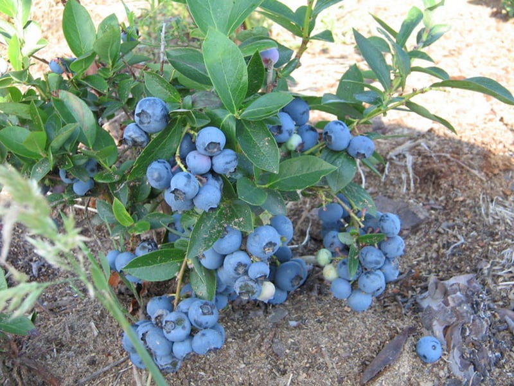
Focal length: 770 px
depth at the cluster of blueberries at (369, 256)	41.6 centimeters.
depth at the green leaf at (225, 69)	35.2 centimeters.
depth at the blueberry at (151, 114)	35.7 centimeters.
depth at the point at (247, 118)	35.8 centimeters.
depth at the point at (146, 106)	35.8 centimeters.
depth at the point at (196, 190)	34.2 centimeters.
